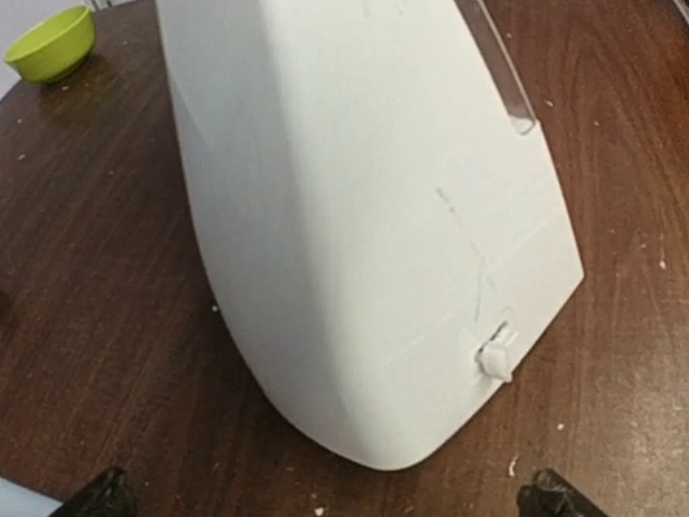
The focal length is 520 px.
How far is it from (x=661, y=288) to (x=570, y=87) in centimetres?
15.0

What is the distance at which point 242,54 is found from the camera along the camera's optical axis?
102 millimetres

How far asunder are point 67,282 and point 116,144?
13.1 centimetres

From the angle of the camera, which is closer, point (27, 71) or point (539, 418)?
point (539, 418)

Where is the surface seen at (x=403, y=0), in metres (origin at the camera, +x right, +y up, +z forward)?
(0.014, 0.060, 0.110)

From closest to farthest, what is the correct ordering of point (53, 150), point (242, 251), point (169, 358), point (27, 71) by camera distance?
point (242, 251) → point (169, 358) → point (53, 150) → point (27, 71)

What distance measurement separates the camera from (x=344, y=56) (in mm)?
104

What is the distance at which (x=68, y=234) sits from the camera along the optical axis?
30.4 cm

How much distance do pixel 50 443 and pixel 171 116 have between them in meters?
0.250

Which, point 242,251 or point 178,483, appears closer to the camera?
point 242,251

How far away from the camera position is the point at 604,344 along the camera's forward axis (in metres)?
0.186

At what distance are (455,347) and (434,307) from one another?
0.66 inches

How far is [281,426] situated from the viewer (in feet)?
0.644

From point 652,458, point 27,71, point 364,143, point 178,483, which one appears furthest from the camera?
point 27,71

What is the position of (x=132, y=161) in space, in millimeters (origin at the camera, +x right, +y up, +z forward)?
(-148, 67, 339)

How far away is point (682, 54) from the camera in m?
0.289

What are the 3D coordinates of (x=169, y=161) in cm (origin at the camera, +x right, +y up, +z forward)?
(-11.6, 6.3, 32.7)

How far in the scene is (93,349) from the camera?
240 millimetres

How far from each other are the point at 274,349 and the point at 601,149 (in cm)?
20.7

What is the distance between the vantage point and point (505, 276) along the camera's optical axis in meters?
0.146

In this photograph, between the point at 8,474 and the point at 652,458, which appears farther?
the point at 8,474

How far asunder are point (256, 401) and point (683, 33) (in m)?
0.376

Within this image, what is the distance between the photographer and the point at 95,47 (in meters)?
0.523
